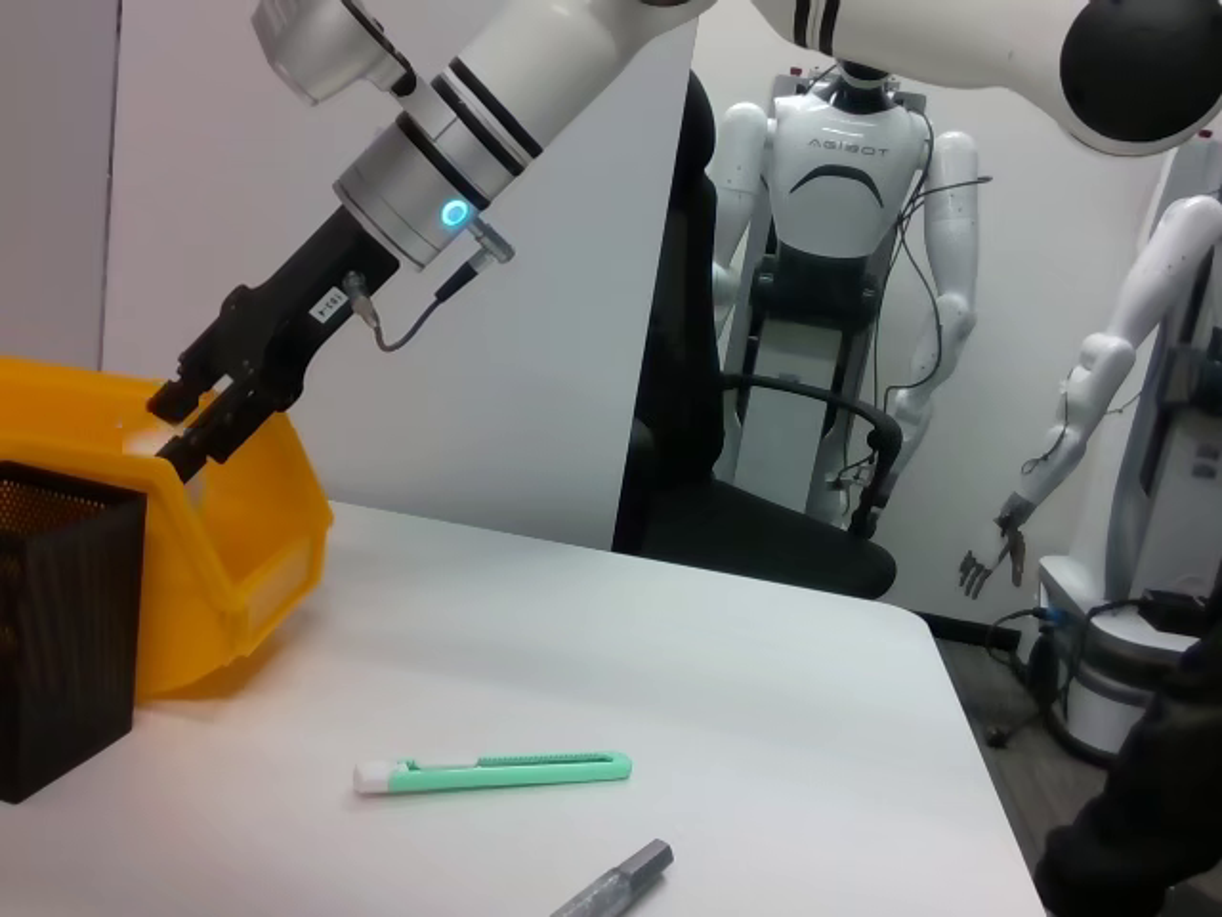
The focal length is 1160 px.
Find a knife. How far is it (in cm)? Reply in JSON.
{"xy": [493, 768], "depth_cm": 50.7}
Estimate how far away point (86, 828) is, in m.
0.44
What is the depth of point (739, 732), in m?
0.59
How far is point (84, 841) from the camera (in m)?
0.43
